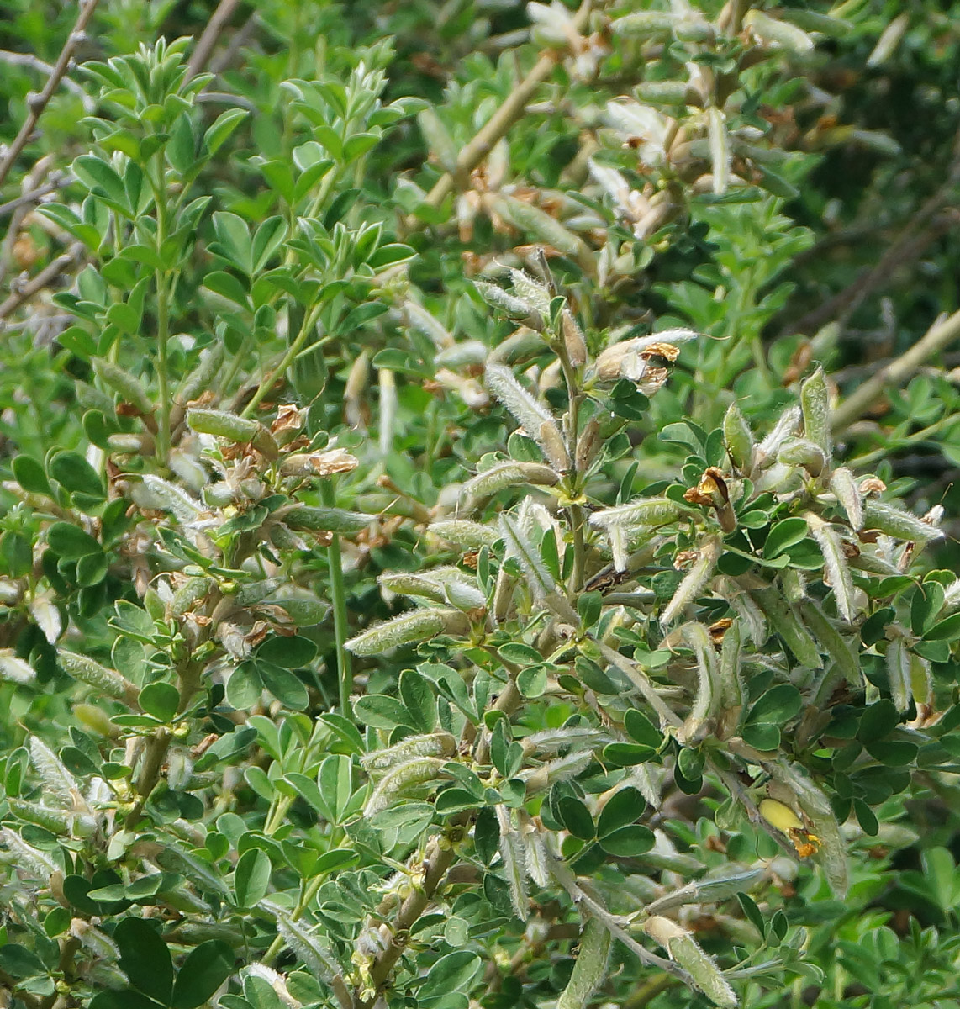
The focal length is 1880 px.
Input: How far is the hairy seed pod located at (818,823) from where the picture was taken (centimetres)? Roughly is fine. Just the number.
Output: 38
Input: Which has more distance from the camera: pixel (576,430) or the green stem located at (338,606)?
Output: green stem located at (338,606)
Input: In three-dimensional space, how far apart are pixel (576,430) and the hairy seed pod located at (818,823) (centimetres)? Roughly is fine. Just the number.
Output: 9
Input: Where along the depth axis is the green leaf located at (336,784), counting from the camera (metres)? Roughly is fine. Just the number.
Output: 0.42
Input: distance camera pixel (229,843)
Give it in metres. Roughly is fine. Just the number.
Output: 0.43
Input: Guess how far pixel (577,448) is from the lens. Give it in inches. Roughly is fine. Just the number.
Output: 16
